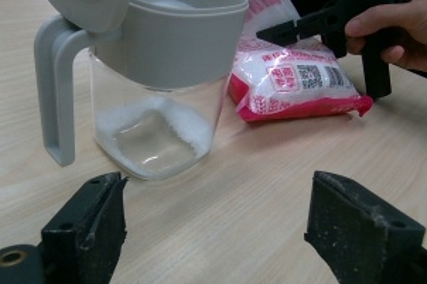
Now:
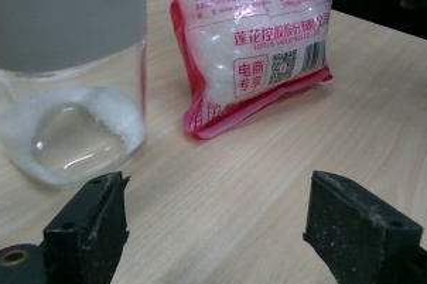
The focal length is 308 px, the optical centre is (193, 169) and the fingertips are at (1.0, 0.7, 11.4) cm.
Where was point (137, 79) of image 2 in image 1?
[217, 102]
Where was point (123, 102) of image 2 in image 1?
[197, 117]
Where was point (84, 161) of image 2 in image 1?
[159, 160]
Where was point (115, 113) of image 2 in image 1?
[187, 125]
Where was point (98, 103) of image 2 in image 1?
[174, 115]
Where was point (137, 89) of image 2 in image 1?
[215, 109]
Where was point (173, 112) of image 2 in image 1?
[232, 126]
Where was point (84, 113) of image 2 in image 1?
[161, 121]
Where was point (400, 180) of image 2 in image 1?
[422, 204]
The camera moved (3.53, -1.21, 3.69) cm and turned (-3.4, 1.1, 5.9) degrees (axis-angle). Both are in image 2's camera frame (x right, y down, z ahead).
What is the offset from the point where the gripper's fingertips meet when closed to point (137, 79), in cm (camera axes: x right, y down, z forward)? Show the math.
Same point in image 1: (217, 102)
Lens distortion: small
Without the rotation = (217, 102) rotated by (3.4, -1.1, -5.9) degrees = (203, 81)
Shift in x = 203 - 137 = 66 px
Pixels from centre = 203 - 193 = 10 px
Depth = (focal length * move right - pixels from centre * move ahead) / shift = (308 * 3.53 - 10 * 3.69) / 66 = (1087.24 - 36.9) / 66 = 1050.34 / 66 = 15.9 cm
Right of the camera = (x - centre x) * depth / focal length = (137 - 193) * 15.9 / 308 = -2.9 cm
Down from the camera = (y - centre y) * depth / focal length = (79 - 169) * 15.9 / 308 = -4.6 cm
Offset = (right, down, depth) - fingertips = (-2.9, -4.6, 15.9) - (1.0, 0.7, 11.4) = (-3.9, -5.3, 4.5) cm
Would the fingertips close on that exact spot? no
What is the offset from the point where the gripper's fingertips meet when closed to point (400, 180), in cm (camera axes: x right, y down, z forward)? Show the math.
Same point in image 1: (422, 204)
Lens distortion: small
Without the rotation = (422, 204) rotated by (3.4, -1.1, -5.9) degrees = (414, 162)
Shift in y = 162 - 180 = -18 px
Pixels from centre = 162 - 169 = -7 px
Depth = (focal length * move down - pixels from centre * move ahead) / shift = (308 * (-1.21) - (-7) * 3.69) / (-18) = (-372.68 - (-25.83)) / (-18) = -346.85 / (-18) = 19.3 cm
Right of the camera = (x - centre x) * depth / focal length = (400 - 193) * 19.3 / 308 = 13.0 cm
Down from the camera = (y - centre y) * depth / focal length = (180 - 169) * 19.3 / 308 = 0.7 cm
Offset = (right, down, depth) - fingertips = (13.0, 0.7, 19.3) - (1.0, 0.7, 11.4) = (12.0, 0.0, 7.9) cm
Would the fingertips close on that exact spot? no
